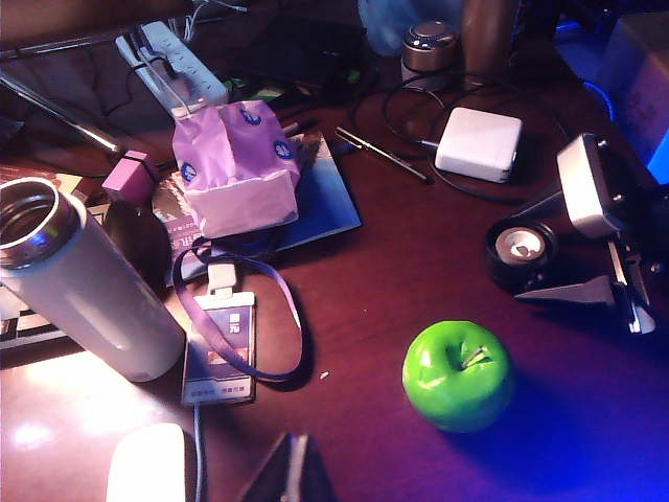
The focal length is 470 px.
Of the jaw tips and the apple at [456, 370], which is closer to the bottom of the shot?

the jaw tips

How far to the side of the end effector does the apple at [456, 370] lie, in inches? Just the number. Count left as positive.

-3

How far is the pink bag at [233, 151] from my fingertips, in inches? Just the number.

15

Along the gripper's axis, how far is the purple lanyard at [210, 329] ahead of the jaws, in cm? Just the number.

28

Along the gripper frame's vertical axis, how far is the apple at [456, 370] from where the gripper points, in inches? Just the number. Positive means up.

-6

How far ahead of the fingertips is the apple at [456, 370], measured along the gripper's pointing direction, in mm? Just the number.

189

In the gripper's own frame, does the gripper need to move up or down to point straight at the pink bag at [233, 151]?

down

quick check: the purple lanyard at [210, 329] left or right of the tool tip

left

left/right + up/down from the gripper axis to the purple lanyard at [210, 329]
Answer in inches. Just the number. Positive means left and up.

5, -8

